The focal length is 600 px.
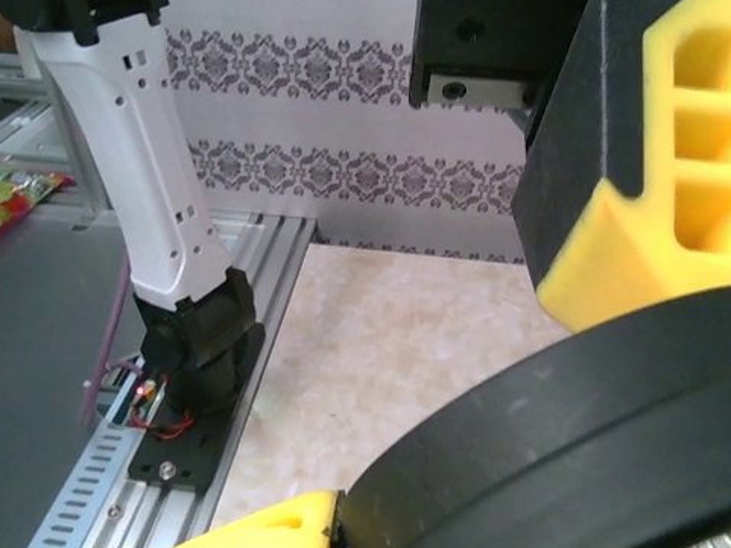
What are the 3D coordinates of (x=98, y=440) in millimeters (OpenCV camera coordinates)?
(-237, 148, 520)

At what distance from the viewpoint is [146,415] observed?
54.1 cm

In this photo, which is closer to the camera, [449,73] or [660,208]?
[660,208]

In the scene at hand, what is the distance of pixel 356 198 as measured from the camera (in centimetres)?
77.9

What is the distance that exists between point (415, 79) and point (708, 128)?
7.1 cm

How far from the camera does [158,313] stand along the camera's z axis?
0.452m

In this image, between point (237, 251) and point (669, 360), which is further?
point (237, 251)

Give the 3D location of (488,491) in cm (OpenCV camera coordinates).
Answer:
(1.1, 2.0, 5.4)

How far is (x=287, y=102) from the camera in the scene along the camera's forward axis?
70.7 centimetres

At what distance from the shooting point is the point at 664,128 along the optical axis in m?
0.087

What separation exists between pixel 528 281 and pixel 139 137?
486 millimetres

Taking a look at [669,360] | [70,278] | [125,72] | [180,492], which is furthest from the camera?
[70,278]

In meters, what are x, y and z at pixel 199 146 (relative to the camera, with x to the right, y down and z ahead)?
(-0.208, -0.160, 0.758)

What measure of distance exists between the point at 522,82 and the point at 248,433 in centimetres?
45.6

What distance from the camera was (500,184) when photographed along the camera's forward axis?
0.741 metres

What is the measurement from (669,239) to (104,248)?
0.756m

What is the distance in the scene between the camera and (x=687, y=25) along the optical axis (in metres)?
0.089

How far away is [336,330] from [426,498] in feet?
1.911

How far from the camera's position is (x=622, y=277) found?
0.294 ft

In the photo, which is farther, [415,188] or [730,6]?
[415,188]

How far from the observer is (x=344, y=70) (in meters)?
0.676

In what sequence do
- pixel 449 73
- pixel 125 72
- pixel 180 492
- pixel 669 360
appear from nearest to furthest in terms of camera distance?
pixel 669 360 → pixel 449 73 → pixel 125 72 → pixel 180 492

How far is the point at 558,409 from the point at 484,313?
62.5 cm
